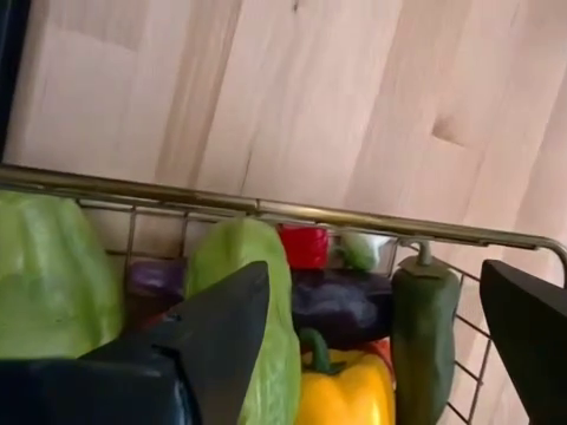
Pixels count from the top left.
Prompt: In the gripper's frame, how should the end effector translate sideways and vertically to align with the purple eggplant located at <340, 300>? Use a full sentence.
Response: The in-plane displacement from the gripper axis to the purple eggplant located at <340, 300> amounts to 1.0 centimeters to the left and 7.4 centimeters down.

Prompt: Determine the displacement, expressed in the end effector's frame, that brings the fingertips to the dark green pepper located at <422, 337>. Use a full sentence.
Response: Using the gripper's own axes, the move from the fingertips to the dark green pepper located at <422, 337> is 3.3 centimeters to the right, 7.6 centimeters down and 6.9 centimeters forward.

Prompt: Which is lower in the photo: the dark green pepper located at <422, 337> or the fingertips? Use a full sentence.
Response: The dark green pepper located at <422, 337> is lower in the photo.

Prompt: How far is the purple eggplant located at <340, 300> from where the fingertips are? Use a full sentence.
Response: The gap from the gripper tips to the purple eggplant located at <340, 300> is around 12.5 centimeters.

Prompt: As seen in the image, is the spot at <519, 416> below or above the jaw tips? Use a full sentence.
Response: The spot at <519, 416> appears below the jaw tips in the image.

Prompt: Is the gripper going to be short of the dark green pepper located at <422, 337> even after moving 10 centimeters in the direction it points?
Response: nope

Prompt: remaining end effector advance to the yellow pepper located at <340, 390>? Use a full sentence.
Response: Along the gripper's pointing direction, the yellow pepper located at <340, 390> lies ahead of the fingertips by 5.0 centimeters.

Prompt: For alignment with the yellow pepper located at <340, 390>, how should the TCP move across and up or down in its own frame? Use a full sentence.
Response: To center the yellow pepper located at <340, 390> on the tool axis, the gripper moves 1.0 centimeters to the left and 9.3 centimeters down.

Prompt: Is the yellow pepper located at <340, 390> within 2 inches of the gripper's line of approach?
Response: nope

